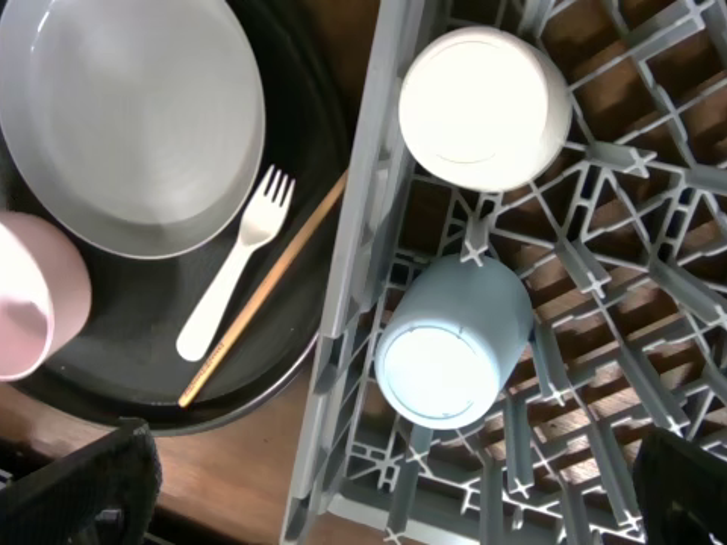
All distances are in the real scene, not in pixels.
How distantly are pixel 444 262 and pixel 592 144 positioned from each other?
0.098 metres

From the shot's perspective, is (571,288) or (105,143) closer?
(571,288)

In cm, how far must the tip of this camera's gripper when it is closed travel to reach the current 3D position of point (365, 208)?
13.4

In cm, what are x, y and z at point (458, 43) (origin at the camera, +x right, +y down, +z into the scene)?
(3.5, -8.5, 18.0)

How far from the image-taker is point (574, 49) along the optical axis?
0.256m

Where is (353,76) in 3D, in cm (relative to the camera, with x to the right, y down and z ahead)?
(-0.5, -11.6, 29.1)

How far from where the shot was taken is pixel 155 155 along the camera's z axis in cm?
33.4

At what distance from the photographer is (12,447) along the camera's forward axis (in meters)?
0.448

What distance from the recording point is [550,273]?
288mm

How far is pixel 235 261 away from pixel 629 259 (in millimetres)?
244

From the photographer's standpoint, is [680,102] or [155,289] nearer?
[680,102]

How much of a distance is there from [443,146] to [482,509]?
0.223 metres

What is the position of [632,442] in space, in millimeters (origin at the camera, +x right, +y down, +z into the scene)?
(171, 108, 301)

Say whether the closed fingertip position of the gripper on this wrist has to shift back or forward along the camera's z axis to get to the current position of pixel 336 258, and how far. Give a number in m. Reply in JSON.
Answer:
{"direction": "forward", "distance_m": 0.122}

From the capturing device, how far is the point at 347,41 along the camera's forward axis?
0.287m

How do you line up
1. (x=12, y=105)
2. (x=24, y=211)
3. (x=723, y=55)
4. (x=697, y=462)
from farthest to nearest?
(x=24, y=211) → (x=12, y=105) → (x=723, y=55) → (x=697, y=462)

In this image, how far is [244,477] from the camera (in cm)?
39.6

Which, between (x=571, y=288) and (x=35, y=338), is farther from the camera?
(x=35, y=338)

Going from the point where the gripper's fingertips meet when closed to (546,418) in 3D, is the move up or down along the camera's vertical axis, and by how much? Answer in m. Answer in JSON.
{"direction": "down", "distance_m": 0.061}

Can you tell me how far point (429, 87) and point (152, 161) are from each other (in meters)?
0.223

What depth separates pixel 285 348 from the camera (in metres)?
0.350

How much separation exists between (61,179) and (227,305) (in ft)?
0.476

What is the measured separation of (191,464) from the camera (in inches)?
15.94

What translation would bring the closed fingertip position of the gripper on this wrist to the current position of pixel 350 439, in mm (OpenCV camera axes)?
(-13, 80, 244)

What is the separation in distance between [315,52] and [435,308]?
0.538 ft

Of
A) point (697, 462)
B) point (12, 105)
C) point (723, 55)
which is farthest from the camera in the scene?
point (12, 105)

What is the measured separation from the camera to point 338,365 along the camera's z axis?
0.248 meters
